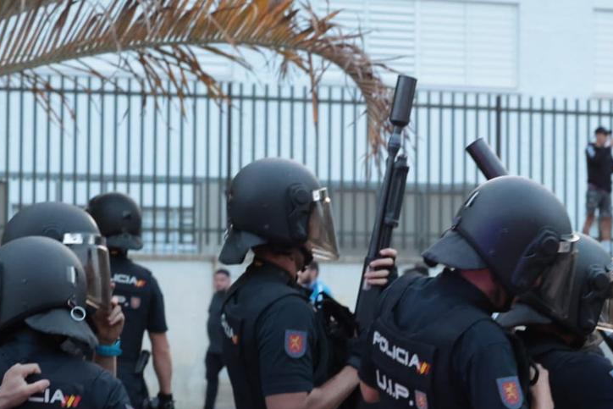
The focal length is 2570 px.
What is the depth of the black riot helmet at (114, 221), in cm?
1269.5
